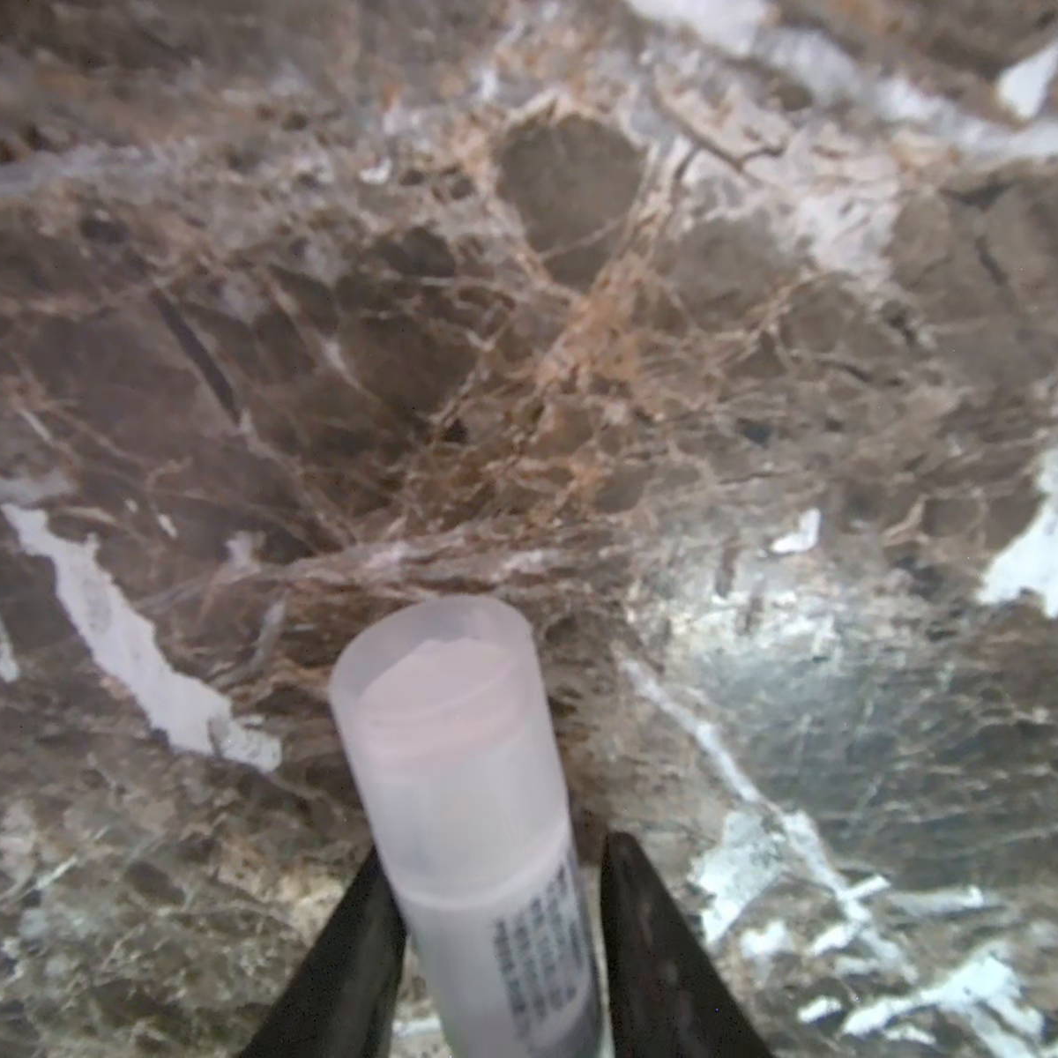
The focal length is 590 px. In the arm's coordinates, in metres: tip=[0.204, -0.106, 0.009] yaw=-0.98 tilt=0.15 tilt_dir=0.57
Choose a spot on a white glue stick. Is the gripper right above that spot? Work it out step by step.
White glue stick: at (510, 989)
Where the gripper would land: (497, 870)
Offset right in the image ≈ 0.001 m
Offset up in the image ≈ 0.004 m
Image right, in the arm's axes = (cos(yaw), sin(yaw)) = (cos(-0.98), sin(-0.98)) = (0.557, -0.830)
Image up, in the arm's axes = (-sin(yaw), cos(yaw)) = (0.830, 0.557)
Move = offset right × image right + offset up × image up = 0.001 × (0.557, -0.830) + 0.004 × (0.830, 0.557) = (0.004, 0.001) m
New position = tip + move = (0.204, -0.106) + (0.004, 0.001) = (0.208, -0.105) m
Distance to move = √(0.004² + 0.001²) = 0.004 m
Lined up (within 0.02 m)? 0.004 < 0.02, so yes
